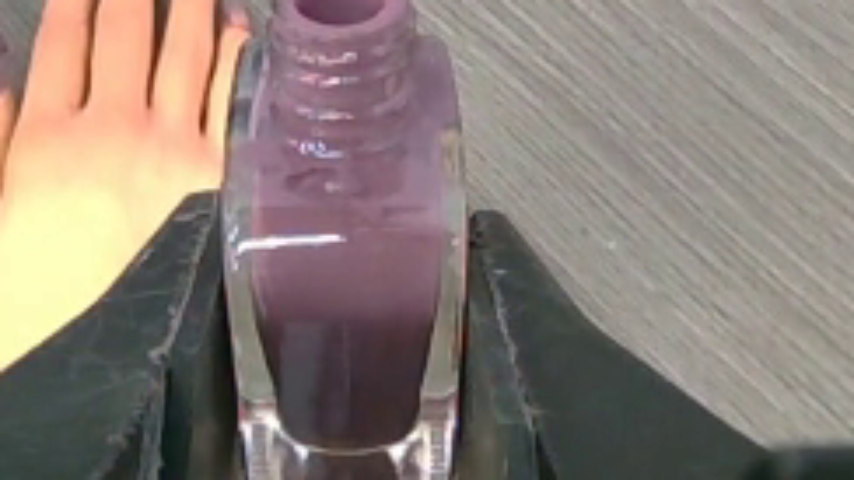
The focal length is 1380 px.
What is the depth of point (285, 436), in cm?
12.4
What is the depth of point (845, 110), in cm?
39.5
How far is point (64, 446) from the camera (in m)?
0.08
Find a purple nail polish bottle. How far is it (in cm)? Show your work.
Location: (344, 187)
Opposite edges: (225, 229), (467, 229)
Size in the image = 467 − 225 = 242 px
Real size ≈ 2.0 cm
Depth = focal length × real size / size in the image = 1380 × 2.0 / 242 = 11.4 cm
